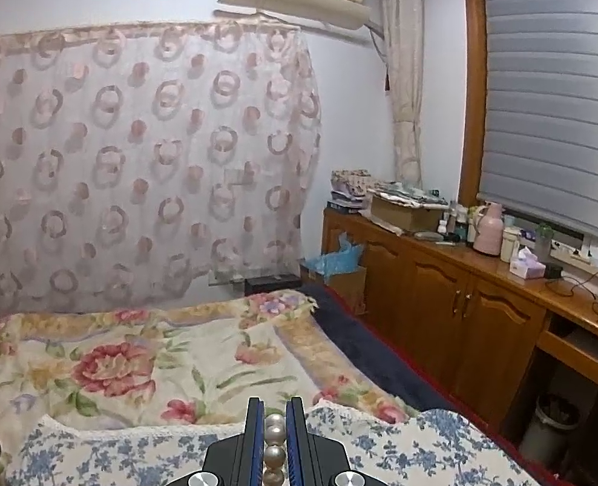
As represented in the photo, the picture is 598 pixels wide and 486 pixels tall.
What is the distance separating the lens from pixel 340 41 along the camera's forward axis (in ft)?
7.170

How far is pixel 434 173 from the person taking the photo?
6.953 ft

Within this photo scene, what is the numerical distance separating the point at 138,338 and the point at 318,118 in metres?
1.671

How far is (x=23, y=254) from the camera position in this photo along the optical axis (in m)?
1.596

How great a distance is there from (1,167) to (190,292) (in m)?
1.335

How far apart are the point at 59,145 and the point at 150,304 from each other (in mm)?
1055

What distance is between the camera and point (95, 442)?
61.5 centimetres

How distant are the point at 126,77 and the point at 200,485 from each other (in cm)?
206.6

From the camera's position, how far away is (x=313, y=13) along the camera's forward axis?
1972 millimetres

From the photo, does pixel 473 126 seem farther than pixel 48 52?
Yes

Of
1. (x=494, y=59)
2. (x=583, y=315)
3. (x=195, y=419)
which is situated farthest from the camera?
(x=494, y=59)

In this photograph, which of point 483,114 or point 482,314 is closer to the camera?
point 482,314

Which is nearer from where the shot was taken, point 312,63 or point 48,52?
point 48,52

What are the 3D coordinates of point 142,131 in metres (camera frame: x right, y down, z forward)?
(-0.803, -0.620, 1.795)

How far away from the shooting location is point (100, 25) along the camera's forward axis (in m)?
1.531

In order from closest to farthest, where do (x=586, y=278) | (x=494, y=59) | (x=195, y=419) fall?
1. (x=195, y=419)
2. (x=586, y=278)
3. (x=494, y=59)

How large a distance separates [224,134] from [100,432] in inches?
66.14

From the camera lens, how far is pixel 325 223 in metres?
2.432

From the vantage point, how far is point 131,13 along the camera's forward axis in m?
1.594

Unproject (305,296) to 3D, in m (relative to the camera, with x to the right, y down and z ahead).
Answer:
(0.029, 0.219, 1.530)

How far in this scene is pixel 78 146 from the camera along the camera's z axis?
1.646 metres

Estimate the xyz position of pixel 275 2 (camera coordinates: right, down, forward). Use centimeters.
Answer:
(-10.6, -141.5, 183.7)

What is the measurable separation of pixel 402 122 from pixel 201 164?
1.200 meters
